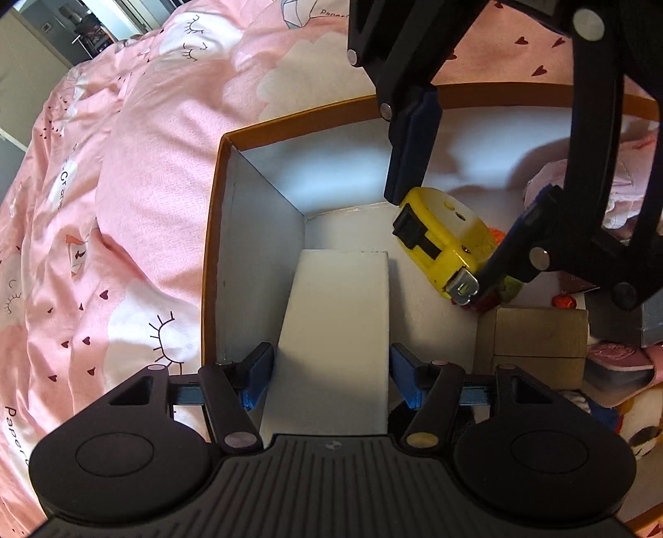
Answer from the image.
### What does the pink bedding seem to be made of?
Soft fabric

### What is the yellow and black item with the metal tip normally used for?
Measuring lengths

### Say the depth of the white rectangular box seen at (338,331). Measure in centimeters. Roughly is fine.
15 cm

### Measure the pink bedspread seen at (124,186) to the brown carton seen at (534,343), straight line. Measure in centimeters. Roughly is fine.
35 cm

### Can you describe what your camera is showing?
Your black gripper is closing around a white rectangular box inside an open, orange-rimmed box that also holds a yellow tape measure and other small items, all resting on pink patterned bedding.

